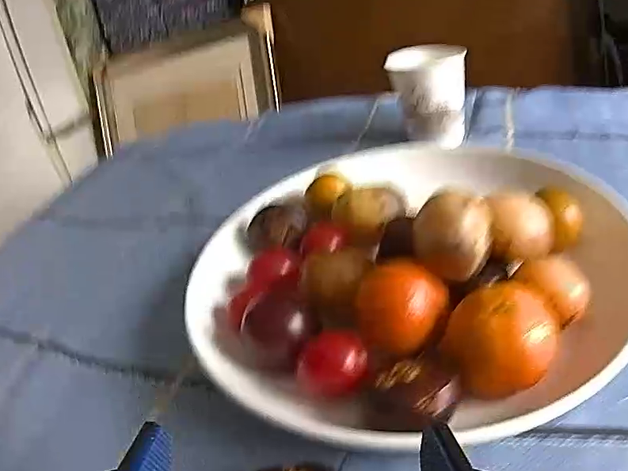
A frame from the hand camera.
[request] Relative to the tomato at (x=332, y=368), is the white bowl at (x=613, y=250) on the left or the right in the image?
[reply] right
[request] Is the tomato at (x=332, y=368) narrower than 0.02 m or not? Reply YES or NO.
[reply] NO
[request] Picture-wise, does getting the white bowl at (x=613, y=250) to the tomato at (x=332, y=368) require moving it down or up?
[reply] down
